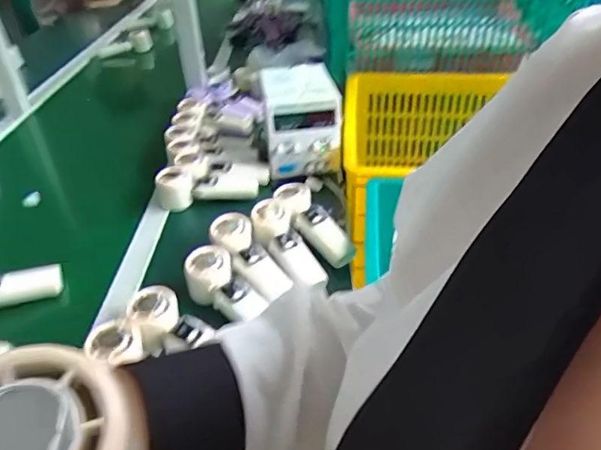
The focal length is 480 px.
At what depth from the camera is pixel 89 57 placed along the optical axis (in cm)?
150.3

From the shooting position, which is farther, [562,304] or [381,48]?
[381,48]

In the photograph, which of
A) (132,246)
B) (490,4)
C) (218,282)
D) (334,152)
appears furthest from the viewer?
(490,4)

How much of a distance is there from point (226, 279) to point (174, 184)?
0.26 metres

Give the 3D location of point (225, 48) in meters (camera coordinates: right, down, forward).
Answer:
(-0.239, -0.565, 1.557)

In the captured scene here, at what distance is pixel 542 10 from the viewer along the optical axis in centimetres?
107.6

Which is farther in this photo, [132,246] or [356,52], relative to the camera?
[356,52]

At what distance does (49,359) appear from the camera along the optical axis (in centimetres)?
15.5

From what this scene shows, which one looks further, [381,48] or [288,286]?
[381,48]

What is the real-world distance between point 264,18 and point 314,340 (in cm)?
155.7

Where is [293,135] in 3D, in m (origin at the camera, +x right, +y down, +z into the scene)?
(-0.011, -0.154, 0.836)

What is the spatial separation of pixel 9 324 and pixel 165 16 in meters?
1.44

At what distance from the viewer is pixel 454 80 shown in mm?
1156

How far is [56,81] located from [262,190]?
936 mm

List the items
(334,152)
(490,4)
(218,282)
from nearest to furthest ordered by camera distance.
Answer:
(218,282) < (334,152) < (490,4)

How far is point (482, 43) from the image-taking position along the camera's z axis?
112.1 centimetres

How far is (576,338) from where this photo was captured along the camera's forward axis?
0.435 ft

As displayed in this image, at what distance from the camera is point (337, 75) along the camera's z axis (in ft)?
3.89

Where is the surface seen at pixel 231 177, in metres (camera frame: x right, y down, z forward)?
(-0.120, -0.083, 0.850)

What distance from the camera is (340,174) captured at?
916 mm

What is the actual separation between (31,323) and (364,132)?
0.83m

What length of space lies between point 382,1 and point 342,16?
0.315 feet

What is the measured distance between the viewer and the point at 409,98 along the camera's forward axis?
1.18 metres
